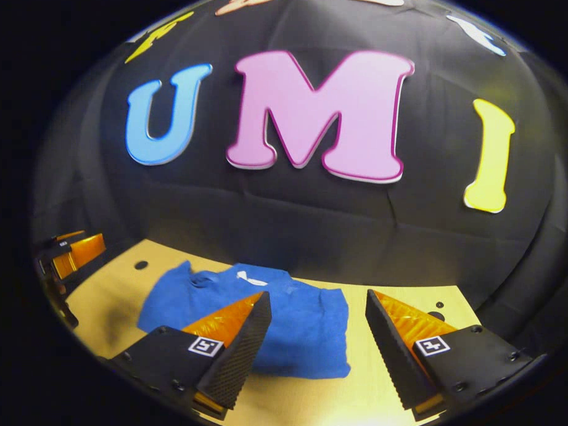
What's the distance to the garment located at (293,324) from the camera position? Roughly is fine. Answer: Maybe 0.31 metres.
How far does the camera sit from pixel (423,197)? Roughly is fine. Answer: About 0.32 metres from the camera.
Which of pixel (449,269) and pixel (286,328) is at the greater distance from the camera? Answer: Pixel (449,269) is further.
